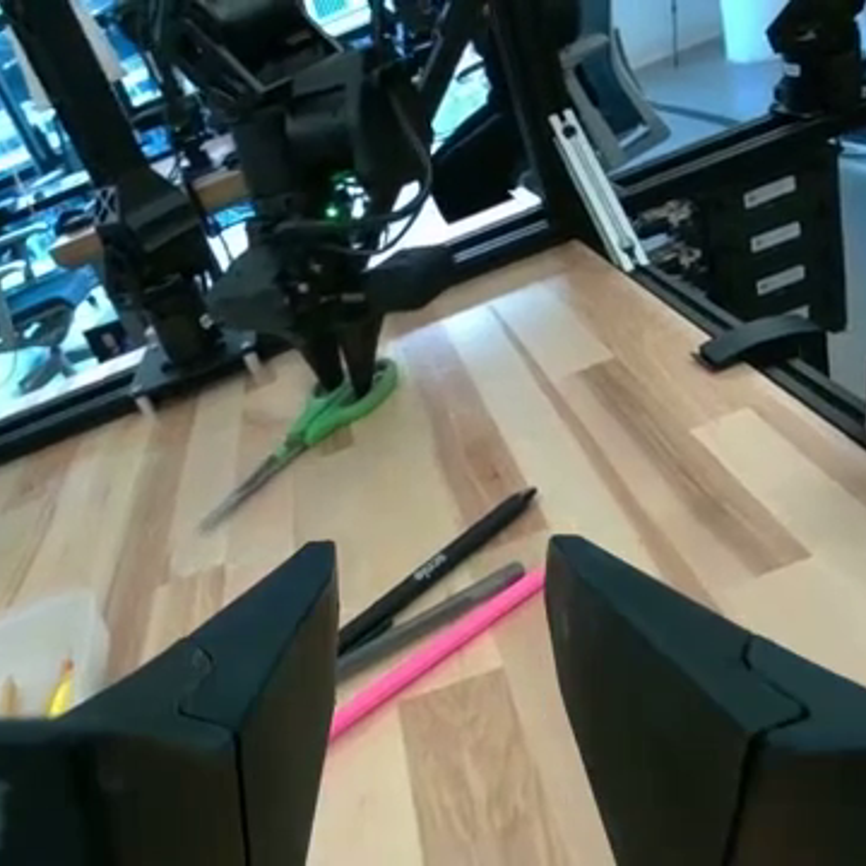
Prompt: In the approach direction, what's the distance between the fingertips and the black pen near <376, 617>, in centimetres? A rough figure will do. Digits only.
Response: 22

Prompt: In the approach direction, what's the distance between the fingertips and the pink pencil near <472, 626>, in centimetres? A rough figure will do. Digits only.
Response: 20

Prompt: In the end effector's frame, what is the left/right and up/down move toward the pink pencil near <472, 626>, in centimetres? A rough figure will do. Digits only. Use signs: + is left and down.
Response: (-3, 14)

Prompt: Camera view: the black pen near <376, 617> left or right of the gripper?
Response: left

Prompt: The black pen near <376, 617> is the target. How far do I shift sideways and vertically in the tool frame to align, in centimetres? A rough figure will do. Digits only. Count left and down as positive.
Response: (1, 15)

